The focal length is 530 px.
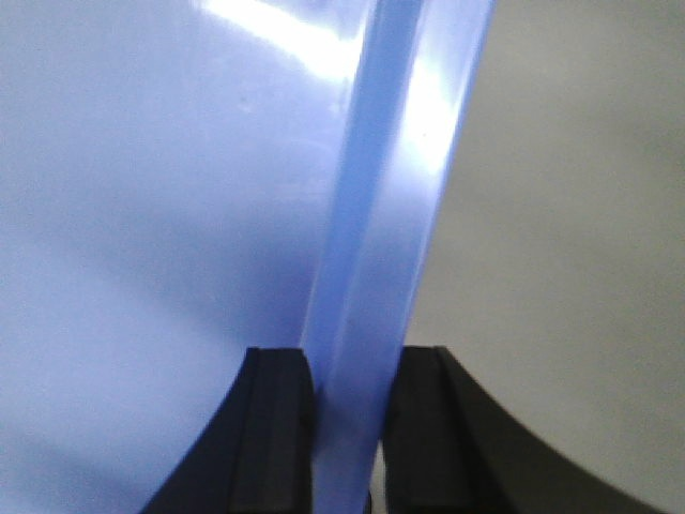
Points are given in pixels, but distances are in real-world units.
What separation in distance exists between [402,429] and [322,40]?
98 millimetres

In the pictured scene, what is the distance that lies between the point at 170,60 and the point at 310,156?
0.145ft

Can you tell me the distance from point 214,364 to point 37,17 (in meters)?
0.106

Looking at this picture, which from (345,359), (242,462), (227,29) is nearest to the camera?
(242,462)

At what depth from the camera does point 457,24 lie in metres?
0.105

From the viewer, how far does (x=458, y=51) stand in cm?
10.7

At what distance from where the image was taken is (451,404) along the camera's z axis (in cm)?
9.0

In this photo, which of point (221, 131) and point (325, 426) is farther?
point (221, 131)

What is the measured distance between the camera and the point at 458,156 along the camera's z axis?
40.9 centimetres

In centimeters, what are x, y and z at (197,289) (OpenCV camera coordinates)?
(-4.2, 1.5, 15.4)

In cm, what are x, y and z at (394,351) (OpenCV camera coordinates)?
(1.0, 2.2, 10.3)

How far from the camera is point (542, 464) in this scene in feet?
0.231

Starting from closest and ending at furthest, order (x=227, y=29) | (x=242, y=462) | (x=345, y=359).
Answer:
1. (x=242, y=462)
2. (x=345, y=359)
3. (x=227, y=29)

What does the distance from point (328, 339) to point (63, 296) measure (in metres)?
0.088

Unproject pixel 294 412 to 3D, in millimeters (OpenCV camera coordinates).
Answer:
(-8, 28, 86)

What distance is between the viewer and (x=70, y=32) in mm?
140

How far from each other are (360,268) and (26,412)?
0.122 meters

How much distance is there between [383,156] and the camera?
11.6 cm

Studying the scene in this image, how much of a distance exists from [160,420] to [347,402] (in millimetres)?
84

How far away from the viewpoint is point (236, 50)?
0.456 feet

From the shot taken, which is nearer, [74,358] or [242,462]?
[242,462]

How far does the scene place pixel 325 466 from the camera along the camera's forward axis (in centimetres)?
10.9

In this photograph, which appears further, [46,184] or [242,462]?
[46,184]
